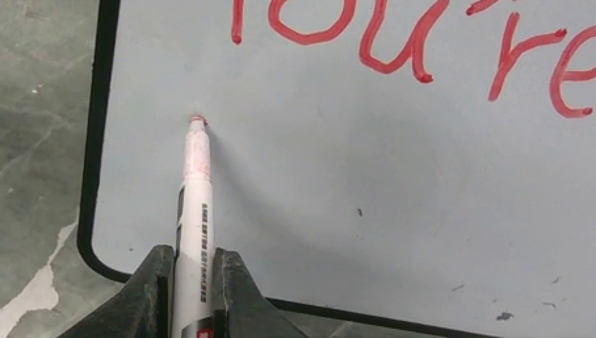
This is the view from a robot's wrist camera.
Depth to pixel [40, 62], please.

255 mm

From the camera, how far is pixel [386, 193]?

209 mm

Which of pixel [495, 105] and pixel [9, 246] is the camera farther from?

pixel [9, 246]

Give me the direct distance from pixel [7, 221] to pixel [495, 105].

199 mm

